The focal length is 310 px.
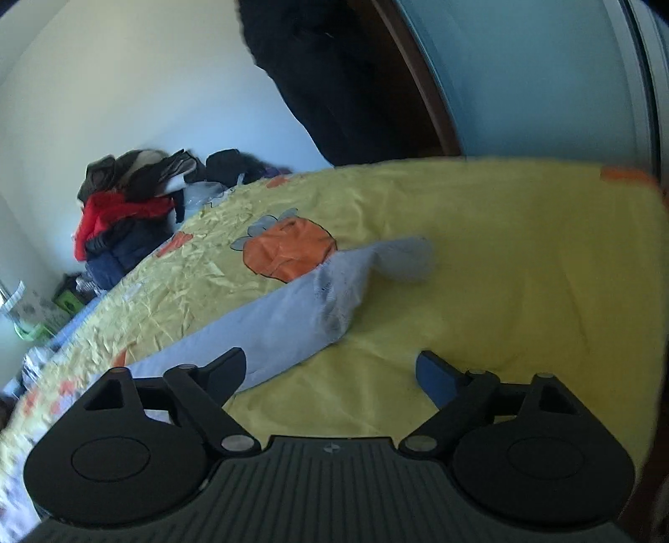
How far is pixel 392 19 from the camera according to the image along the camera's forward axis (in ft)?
2.408

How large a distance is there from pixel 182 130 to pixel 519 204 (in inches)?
82.33

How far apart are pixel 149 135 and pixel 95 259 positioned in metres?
0.932

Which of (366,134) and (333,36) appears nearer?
(333,36)

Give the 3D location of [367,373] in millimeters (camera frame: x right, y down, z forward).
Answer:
(18, 46, 146)

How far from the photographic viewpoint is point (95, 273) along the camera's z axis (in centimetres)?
130.9

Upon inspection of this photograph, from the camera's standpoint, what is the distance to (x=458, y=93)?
0.835 m

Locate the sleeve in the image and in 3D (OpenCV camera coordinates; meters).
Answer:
[293,318], at (-0.025, 0.026, 0.207)

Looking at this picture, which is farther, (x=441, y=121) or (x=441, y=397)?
(x=441, y=121)

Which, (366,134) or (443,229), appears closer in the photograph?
(443,229)

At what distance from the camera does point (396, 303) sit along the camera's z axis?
0.173 metres

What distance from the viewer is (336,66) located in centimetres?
67.5

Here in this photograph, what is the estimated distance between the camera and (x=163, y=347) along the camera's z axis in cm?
27.5

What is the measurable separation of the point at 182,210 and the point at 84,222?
0.592 m

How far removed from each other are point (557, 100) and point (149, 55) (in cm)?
221.4

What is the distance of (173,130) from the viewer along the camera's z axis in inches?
66.69

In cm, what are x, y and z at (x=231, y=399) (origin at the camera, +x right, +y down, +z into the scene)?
(-6.1, 7.4, 17.6)

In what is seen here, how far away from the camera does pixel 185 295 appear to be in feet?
1.140
